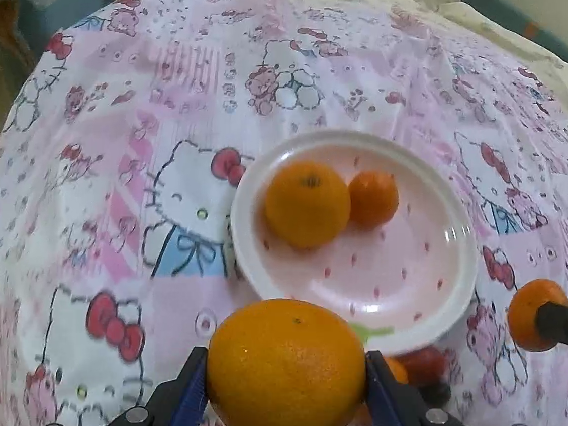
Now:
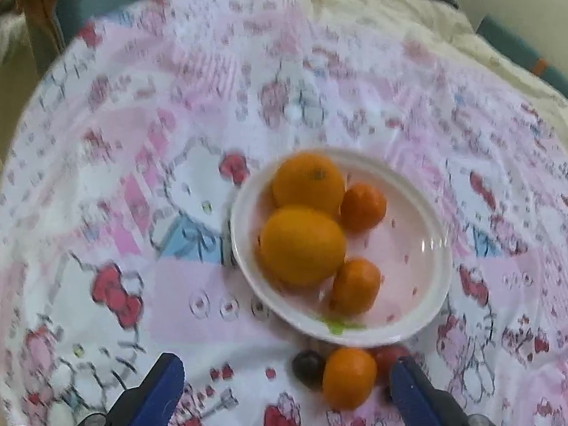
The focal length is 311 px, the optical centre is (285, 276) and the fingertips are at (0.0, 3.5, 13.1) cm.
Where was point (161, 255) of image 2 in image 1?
[156, 274]
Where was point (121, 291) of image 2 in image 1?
[119, 321]
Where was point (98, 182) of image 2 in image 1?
[80, 201]
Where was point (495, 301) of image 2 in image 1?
[521, 282]
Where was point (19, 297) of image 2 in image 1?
[15, 338]
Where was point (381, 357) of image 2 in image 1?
[412, 363]
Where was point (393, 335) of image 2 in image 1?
[424, 336]
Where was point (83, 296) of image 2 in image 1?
[79, 332]
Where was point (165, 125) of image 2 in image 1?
[148, 129]
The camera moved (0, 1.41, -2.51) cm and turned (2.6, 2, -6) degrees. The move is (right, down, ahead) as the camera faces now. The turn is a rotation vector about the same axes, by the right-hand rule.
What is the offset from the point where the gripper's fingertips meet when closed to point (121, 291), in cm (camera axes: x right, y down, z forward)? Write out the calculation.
Match in image 1: (119, 321)
Lens distortion: large, but it has little effect on this depth
Without the rotation = (119, 321) rotated by (-2.6, -2, 6) degrees = (99, 318)
Shift in y = 318 - 291 = 27 px
Pixels from centre = 318 - 276 = 42 px
Depth = (focal length · move down - pixels from centre · move ahead) / shift = (311 · 1.41 - 42 · (-2.51)) / 27 = (438.51 - (-105.42)) / 27 = 543.93 / 27 = 20.1 cm
Right of the camera ≈ -11.8 cm
Down from the camera ≈ 1.1 cm
From the fingertips = (right, down, depth) - fingertips = (-11.8, 1.1, 20.1) - (0.0, 3.5, 13.1) = (-11.8, -2.4, 7.0) cm
Is that point where the fingertips would close? no
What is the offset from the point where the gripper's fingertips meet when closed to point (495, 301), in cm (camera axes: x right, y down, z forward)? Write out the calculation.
Match in image 1: (521, 282)
Lens distortion: too large to triangulate
Depth by eye ≈ 27.3 cm
Right of the camera ≈ 22.1 cm
Down from the camera ≈ 2.6 cm
From the fingertips = (right, down, depth) - fingertips = (22.1, 2.6, 27.3) - (0.0, 3.5, 13.1) = (22.1, -0.9, 14.2) cm
Is that point where the fingertips would close? no
